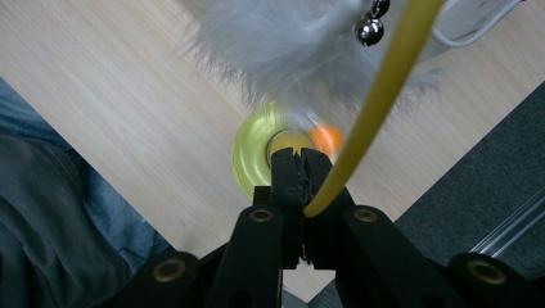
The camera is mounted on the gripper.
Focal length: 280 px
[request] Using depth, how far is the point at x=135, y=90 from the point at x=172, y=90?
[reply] 4.9 cm
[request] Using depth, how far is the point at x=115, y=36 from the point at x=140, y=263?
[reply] 33.7 cm
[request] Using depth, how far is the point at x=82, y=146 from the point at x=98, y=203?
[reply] 9.4 cm
